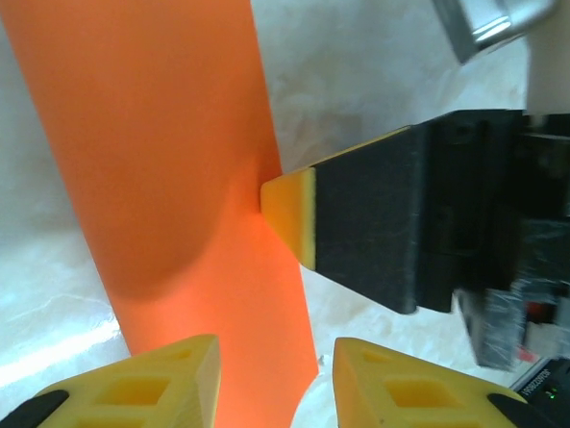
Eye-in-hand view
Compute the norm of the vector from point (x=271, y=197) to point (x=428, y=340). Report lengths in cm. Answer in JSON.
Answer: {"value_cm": 17.6}
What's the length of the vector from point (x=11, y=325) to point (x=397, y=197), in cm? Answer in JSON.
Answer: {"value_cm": 12.7}
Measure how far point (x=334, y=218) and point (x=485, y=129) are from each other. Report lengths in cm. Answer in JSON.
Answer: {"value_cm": 4.7}
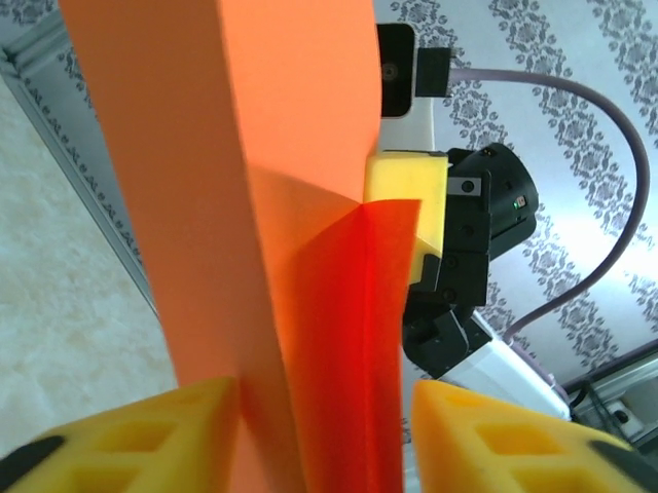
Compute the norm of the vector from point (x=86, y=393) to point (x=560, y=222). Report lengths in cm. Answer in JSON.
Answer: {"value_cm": 75.8}
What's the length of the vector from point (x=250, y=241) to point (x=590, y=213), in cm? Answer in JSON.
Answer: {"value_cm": 79.8}
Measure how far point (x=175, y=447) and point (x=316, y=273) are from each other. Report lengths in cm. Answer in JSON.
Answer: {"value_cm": 4.3}
